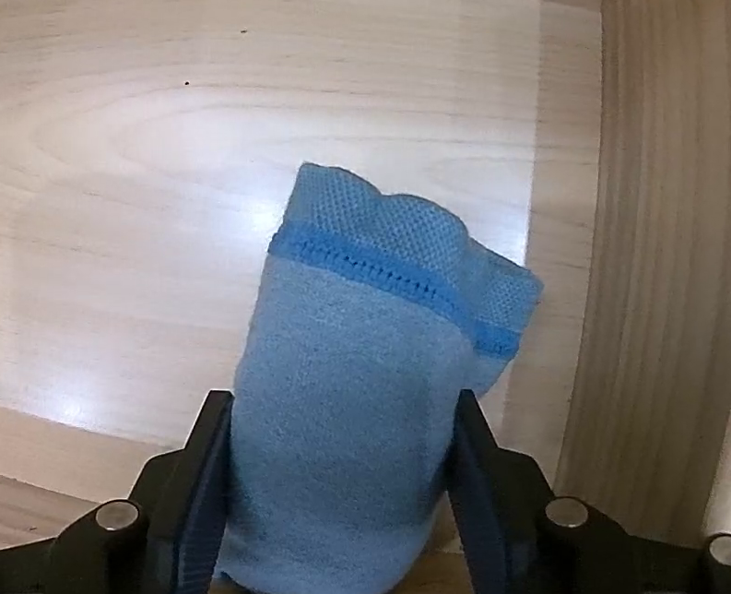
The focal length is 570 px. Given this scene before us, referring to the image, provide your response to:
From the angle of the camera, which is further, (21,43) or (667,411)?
(21,43)

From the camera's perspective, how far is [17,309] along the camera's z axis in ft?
0.491

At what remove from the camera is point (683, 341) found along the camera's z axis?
0.100 metres

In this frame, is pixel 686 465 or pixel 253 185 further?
pixel 253 185

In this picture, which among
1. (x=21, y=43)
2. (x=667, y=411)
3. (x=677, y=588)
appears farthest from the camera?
(x=21, y=43)

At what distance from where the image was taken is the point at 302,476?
0.349 feet

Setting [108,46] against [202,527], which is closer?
[202,527]

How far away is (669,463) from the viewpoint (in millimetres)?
97

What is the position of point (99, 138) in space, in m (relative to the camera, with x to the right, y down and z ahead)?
(-0.077, -0.045, 0.147)

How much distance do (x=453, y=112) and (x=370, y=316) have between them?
0.235 feet

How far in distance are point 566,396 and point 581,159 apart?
6.9 cm

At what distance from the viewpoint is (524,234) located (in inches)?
6.03

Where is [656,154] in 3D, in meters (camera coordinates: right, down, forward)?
(0.067, -0.032, 0.116)

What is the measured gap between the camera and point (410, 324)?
0.359 feet

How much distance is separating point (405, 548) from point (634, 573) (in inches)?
2.15

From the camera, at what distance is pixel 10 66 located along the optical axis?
0.465 ft

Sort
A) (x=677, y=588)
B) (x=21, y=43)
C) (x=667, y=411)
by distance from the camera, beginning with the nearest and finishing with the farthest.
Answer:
1. (x=677, y=588)
2. (x=667, y=411)
3. (x=21, y=43)

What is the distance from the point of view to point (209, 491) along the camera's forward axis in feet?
0.305

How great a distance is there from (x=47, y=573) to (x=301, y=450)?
5.4cm

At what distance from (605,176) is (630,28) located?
43 mm

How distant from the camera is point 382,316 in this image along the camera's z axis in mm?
109

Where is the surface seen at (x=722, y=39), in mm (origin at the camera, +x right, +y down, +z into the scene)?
(70, -48, 85)
